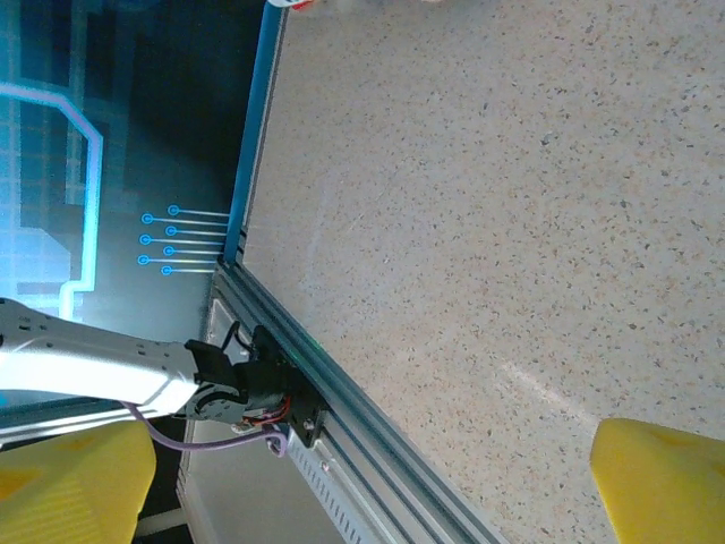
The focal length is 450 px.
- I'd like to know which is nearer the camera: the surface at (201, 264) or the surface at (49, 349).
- the surface at (49, 349)
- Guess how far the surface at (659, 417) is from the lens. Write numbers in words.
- twenty-five centimetres
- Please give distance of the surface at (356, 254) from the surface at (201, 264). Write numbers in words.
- forty-three centimetres
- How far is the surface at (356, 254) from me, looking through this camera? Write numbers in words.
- forty-eight centimetres
